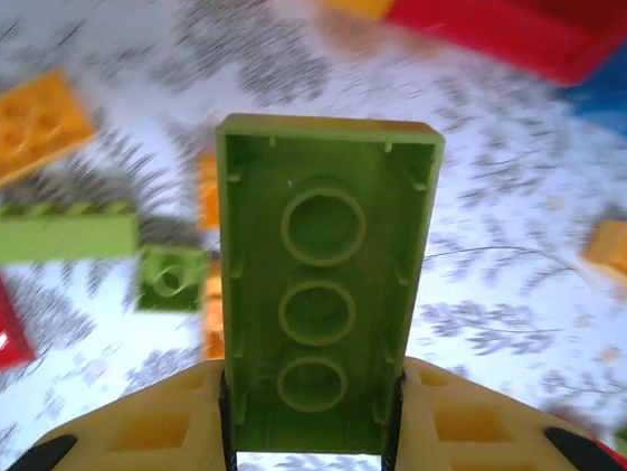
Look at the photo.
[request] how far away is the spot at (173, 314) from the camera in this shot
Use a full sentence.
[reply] The range from the camera to the spot at (173, 314) is 231 millimetres.
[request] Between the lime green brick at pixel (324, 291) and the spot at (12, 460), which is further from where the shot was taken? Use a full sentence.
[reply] As for the spot at (12, 460) and the lime green brick at pixel (324, 291), the farther away is the spot at (12, 460).
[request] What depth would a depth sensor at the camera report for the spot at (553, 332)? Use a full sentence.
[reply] The distance between the lens and the spot at (553, 332) is 304 millimetres.
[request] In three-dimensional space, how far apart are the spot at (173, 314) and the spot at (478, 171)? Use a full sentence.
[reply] The vector from the spot at (173, 314) to the spot at (478, 171) has a length of 198 millimetres.
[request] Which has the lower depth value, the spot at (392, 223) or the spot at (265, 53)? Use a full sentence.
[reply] Looking at the spot at (392, 223) and the spot at (265, 53), the camera sits closer to the spot at (392, 223).
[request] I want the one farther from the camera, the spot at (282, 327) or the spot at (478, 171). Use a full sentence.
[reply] Seen from the camera, of the spot at (282, 327) and the spot at (478, 171) the further one is the spot at (478, 171).
